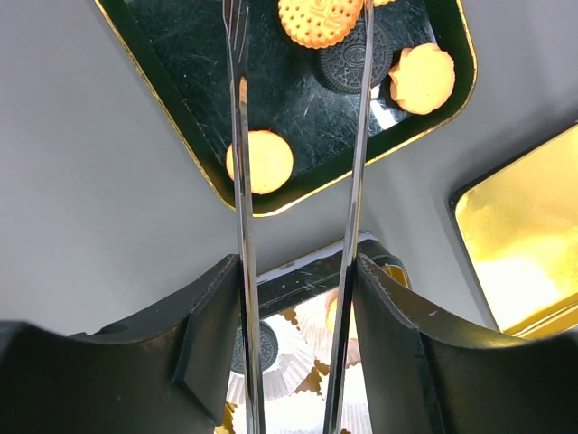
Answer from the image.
how much further does the gripper need to advance to be level with the black tray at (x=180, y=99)
No need to be exact.
Answer: 116 millimeters
Work out how far left or right the cookies is from the claw. No need to be exact.
Answer: 12 millimeters right
How far forward until the jaws are level with the cookies? No need to be exact.
Answer: 129 millimeters
I'm aiming for the black tray: left or right from here?
Answer: left
